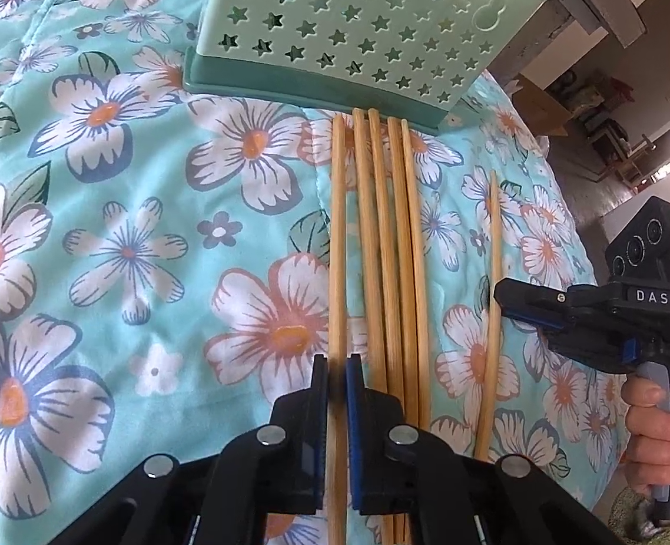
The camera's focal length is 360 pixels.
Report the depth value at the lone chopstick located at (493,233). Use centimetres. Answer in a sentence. The camera is 23.0 centimeters from the lone chopstick located at (493,233).
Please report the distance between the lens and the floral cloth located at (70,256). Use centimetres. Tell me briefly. Approximately 10.9 centimeters.
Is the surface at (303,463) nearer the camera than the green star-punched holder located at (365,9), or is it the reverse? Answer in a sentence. The surface at (303,463) is nearer.
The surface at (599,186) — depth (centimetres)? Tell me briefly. Close to 256.7 centimeters.
